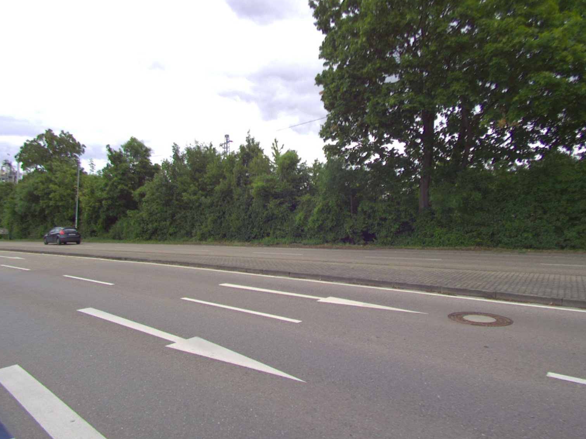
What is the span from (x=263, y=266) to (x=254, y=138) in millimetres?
20382

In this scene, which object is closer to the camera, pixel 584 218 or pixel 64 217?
pixel 584 218

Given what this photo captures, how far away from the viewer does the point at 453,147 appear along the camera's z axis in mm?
22901

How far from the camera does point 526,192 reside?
17.3 metres

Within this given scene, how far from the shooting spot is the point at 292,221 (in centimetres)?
2349

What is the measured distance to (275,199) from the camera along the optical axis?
25.5 meters

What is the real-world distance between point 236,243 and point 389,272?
1692 centimetres

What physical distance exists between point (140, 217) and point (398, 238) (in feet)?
73.1

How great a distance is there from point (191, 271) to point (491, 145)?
582 inches

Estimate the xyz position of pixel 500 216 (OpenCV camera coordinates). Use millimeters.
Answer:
(9232, -124, 17476)

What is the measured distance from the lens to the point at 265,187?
79.5ft

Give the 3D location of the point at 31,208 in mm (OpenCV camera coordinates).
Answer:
(-28495, -1140, 41488)

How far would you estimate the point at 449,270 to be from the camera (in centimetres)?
1007

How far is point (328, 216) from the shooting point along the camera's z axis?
2219 centimetres

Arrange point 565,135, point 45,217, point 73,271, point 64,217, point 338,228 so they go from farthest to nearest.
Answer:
point 45,217 → point 64,217 → point 338,228 → point 565,135 → point 73,271

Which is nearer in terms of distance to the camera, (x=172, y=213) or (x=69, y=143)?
(x=172, y=213)

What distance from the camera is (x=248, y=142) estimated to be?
30082 millimetres

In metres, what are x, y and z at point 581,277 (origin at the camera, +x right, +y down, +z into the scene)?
(6.12, 1.20, 8.40)

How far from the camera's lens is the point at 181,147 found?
29.7m

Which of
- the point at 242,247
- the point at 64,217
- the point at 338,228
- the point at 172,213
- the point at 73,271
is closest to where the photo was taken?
the point at 73,271

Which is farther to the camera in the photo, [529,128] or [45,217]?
[45,217]

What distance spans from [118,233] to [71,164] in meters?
12.4

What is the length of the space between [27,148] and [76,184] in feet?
44.1
